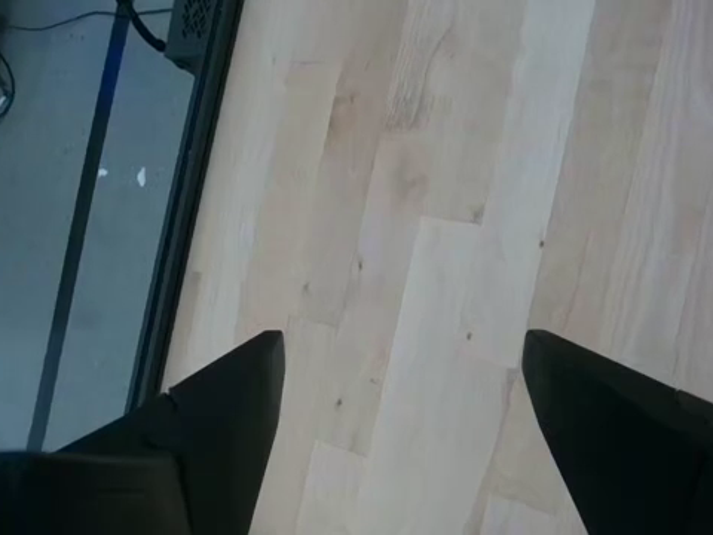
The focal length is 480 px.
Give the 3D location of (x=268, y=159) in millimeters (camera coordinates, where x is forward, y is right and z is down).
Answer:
(427, -78, -95)

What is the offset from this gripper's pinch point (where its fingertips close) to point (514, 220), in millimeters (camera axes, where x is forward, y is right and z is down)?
(244, 105, -55)

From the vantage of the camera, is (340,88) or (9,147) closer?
(340,88)

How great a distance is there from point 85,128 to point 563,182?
5.751 feet

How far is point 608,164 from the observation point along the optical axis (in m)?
0.334

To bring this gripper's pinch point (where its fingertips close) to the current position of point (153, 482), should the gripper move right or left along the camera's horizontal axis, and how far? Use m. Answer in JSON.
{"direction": "left", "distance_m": 0.034}

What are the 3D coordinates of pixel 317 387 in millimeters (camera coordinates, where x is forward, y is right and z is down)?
(396, -32, 98)

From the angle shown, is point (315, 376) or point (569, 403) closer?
point (569, 403)

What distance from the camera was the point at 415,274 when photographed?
37.5 centimetres

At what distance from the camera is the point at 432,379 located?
1.194 ft

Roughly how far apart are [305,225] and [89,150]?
154.9 cm

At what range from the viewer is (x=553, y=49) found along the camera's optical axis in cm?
35.3

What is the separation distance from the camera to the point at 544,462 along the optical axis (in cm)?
33.3

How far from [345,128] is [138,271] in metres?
1.325

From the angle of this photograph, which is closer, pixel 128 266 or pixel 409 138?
pixel 409 138

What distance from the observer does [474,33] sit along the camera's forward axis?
37.4 centimetres

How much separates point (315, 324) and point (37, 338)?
5.497 feet

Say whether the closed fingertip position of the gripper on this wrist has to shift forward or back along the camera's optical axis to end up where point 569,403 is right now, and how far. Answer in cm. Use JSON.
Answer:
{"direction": "back", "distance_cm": 2.4}

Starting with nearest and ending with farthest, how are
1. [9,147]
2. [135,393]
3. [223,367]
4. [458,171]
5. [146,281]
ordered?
[223,367]
[458,171]
[135,393]
[146,281]
[9,147]

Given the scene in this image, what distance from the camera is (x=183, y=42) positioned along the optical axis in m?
0.805

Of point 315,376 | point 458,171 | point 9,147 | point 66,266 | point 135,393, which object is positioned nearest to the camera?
point 458,171

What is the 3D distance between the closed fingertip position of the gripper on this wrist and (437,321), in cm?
26.3

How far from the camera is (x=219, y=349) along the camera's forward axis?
1.411 feet

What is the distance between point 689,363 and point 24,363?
6.468ft

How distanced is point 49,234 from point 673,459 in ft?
6.476

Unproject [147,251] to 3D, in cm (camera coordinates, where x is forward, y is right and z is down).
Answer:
(152.6, -65.9, -4.9)

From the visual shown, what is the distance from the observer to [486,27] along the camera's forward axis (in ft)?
1.219
